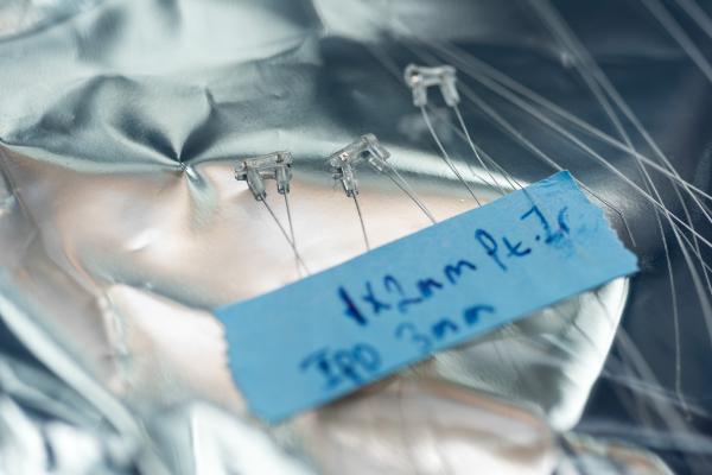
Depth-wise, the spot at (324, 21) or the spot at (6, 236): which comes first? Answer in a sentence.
That would be the spot at (6, 236).

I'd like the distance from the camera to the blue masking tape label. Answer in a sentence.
I'd say 13.6 centimeters.

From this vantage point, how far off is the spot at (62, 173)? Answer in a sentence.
It's 14.8 centimeters away.

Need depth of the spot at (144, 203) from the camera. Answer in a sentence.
The depth is 14.5 centimeters.

